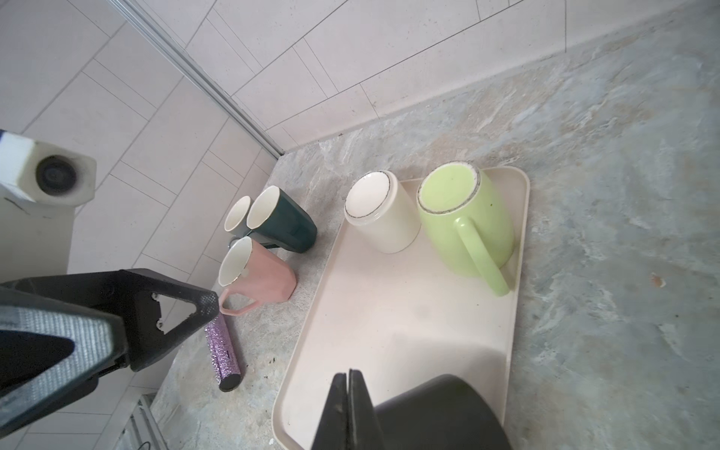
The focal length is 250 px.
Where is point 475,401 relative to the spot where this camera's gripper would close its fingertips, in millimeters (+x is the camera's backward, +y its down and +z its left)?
(-87, 56, -94)

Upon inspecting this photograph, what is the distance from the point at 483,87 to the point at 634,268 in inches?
12.96

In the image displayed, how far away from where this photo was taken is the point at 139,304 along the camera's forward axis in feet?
0.58

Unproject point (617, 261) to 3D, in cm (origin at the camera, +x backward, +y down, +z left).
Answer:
(-22.1, 1.5, -23.8)

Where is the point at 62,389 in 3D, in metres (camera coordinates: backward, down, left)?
(-0.098, 0.053, 0.111)

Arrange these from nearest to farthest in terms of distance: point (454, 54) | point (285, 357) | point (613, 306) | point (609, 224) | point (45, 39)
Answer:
point (613, 306)
point (609, 224)
point (285, 357)
point (454, 54)
point (45, 39)

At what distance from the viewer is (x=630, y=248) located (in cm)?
22.0

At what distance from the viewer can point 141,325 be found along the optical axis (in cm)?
17.5

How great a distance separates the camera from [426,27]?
41.2cm

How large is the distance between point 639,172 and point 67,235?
46.5 cm

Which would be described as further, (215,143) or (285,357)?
(215,143)

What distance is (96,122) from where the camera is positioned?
1.827ft

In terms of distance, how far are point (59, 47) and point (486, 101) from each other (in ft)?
2.71

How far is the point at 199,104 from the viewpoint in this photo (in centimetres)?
69.5

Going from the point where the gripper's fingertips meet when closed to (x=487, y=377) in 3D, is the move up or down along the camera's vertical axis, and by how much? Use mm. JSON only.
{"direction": "down", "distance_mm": 67}

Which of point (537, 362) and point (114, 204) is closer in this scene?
point (537, 362)

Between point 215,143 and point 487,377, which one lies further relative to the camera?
point 215,143

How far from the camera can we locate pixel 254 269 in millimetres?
392

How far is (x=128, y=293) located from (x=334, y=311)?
0.26m

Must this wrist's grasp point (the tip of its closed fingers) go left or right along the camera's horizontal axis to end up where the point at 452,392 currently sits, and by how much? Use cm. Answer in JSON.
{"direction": "right", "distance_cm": 8.1}

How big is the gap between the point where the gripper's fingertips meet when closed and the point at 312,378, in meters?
0.29

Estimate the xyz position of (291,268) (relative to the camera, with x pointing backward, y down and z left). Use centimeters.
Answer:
(-47.2, 4.5, 10.1)

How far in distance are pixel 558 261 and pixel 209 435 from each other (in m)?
0.56

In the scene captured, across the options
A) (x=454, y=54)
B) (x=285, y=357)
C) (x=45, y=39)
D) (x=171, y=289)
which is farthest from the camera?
(x=45, y=39)

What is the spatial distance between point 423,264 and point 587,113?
0.25m

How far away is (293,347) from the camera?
40.6cm

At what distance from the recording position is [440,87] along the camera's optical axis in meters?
0.48
